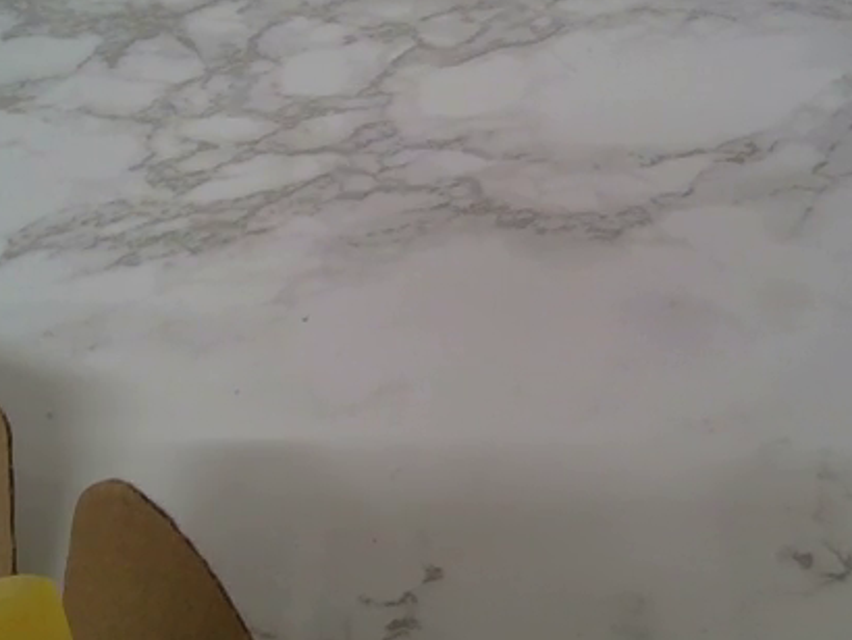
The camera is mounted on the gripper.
If the camera pans left, will the marble at [568, 221] drift toward the middle of the frame? Answer in JSON.

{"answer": "no"}

Assuming grippers parked at each side edge of the image and the closer one picks things up, will the left gripper pick up the marble at [568, 221]? Answer in JSON.

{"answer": "no"}

